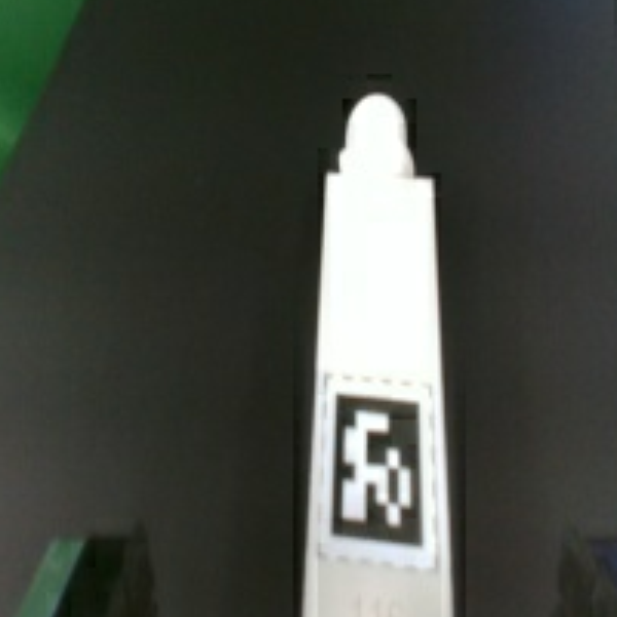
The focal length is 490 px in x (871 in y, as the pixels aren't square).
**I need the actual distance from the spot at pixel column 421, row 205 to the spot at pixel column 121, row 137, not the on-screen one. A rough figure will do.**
Roughly 12 centimeters.

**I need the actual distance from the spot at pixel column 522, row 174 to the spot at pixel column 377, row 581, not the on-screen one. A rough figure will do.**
Roughly 12 centimeters.

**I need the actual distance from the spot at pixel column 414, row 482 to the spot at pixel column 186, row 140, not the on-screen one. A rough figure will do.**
Roughly 13 centimeters.

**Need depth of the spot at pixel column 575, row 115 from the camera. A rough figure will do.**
Roughly 19 centimeters.

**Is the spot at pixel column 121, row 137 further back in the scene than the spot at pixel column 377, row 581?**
Yes.

